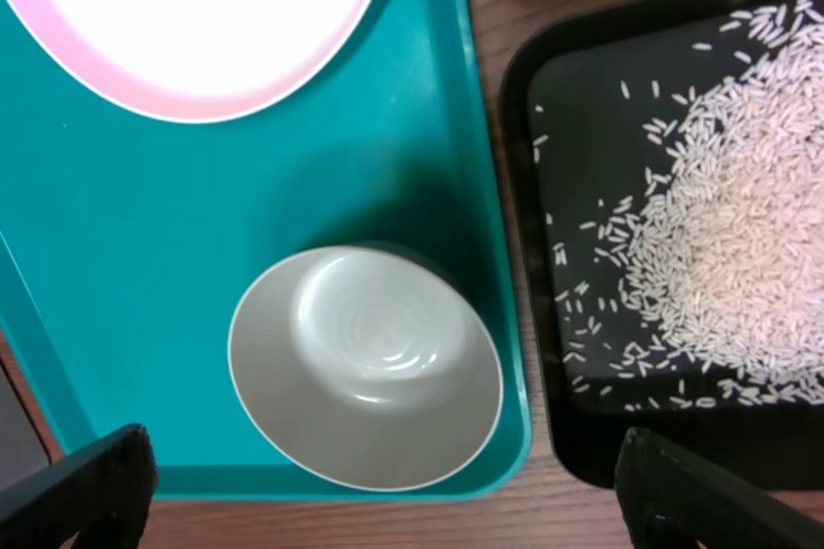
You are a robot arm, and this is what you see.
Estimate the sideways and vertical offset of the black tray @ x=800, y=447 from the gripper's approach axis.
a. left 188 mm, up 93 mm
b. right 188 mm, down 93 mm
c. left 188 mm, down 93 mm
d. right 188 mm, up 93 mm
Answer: b
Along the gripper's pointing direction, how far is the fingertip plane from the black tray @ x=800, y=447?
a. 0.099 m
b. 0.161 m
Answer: a
